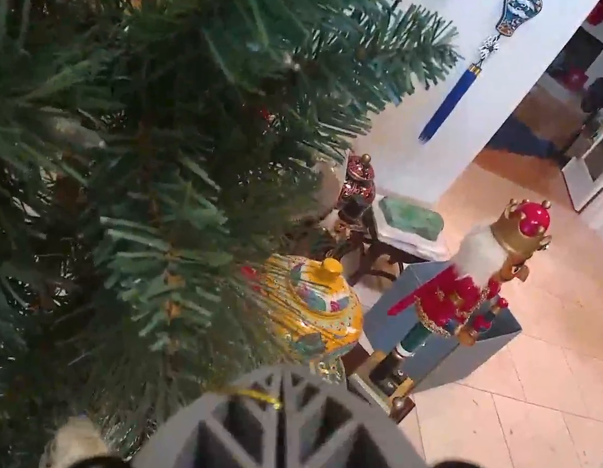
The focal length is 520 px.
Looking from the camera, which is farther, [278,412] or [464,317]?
[464,317]

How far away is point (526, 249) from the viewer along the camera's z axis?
601mm

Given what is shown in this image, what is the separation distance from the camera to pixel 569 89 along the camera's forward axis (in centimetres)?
396.7

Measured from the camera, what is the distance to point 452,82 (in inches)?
70.99

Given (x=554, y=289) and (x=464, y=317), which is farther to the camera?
(x=554, y=289)

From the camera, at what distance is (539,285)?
2875mm

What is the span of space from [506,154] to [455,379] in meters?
2.755

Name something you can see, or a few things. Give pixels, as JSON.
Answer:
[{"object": "grey-blue box", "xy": [485, 350]}]

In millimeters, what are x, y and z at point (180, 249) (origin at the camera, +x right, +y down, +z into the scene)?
(-38, 5, 166)

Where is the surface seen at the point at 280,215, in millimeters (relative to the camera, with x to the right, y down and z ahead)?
(-12, -12, 337)

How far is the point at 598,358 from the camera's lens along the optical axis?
2625mm

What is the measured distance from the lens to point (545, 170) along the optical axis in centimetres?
428.7

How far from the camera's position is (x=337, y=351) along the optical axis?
1.996 ft

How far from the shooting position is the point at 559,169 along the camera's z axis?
4380mm

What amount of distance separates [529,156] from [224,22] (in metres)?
4.641

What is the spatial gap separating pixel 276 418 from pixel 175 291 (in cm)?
7.0

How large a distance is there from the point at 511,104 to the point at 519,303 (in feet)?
3.851

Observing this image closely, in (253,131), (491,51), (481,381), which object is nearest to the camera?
(253,131)
